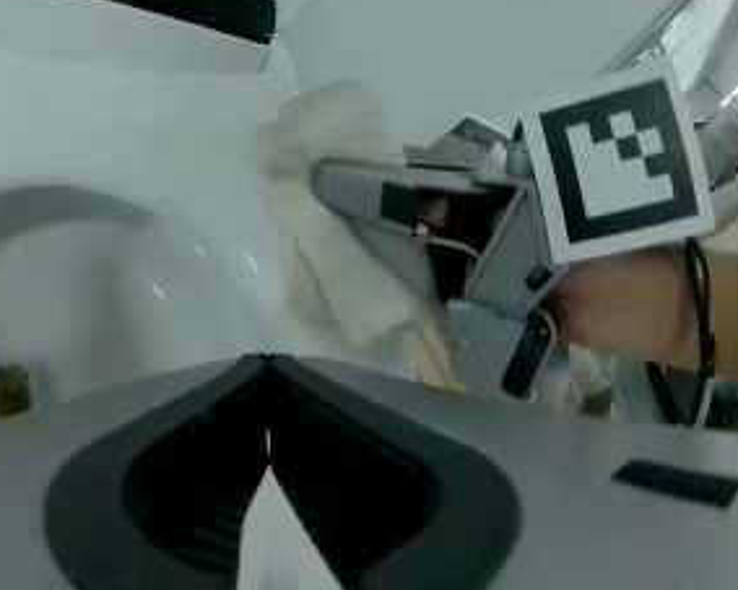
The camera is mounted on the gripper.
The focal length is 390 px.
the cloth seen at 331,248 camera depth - 23.1 cm
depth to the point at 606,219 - 14.1 cm
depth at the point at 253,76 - 23.8 cm
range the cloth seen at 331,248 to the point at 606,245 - 14.1 cm
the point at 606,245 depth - 14.3 cm
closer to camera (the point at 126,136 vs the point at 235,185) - the point at 126,136
